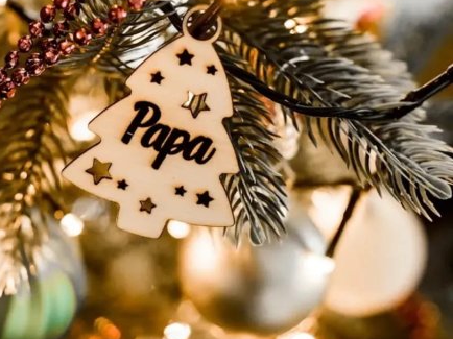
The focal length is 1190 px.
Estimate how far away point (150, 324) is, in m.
0.586
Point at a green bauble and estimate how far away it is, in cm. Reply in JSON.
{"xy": [23, 307], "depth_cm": 48.1}
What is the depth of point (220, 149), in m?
0.416
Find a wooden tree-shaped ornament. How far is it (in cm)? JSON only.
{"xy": [165, 140], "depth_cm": 41.9}
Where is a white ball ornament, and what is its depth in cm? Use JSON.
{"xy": [257, 277], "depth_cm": 50.3}
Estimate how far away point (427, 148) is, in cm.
43.6
